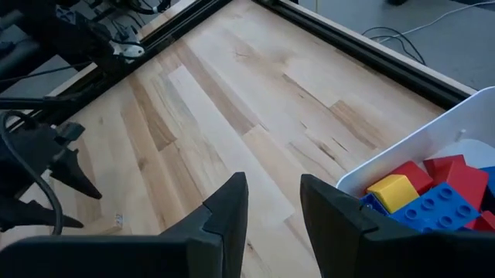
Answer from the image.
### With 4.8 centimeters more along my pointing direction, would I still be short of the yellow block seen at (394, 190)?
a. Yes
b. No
a.

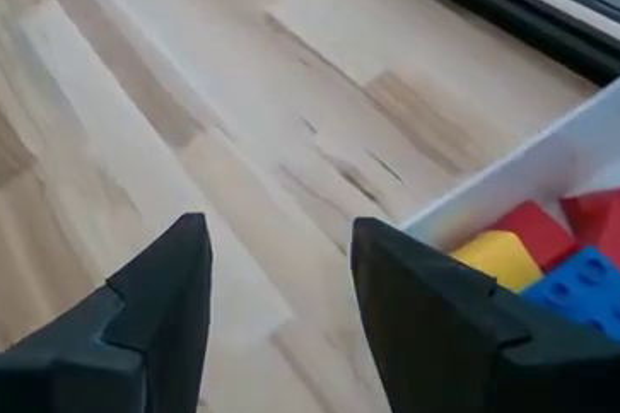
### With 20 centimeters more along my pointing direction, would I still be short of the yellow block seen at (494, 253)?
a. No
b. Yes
a.

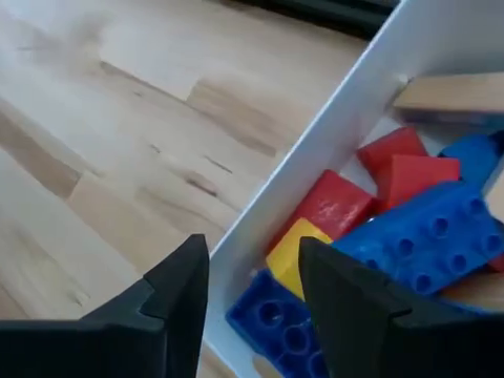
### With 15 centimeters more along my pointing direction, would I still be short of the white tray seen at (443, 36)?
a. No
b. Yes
a.

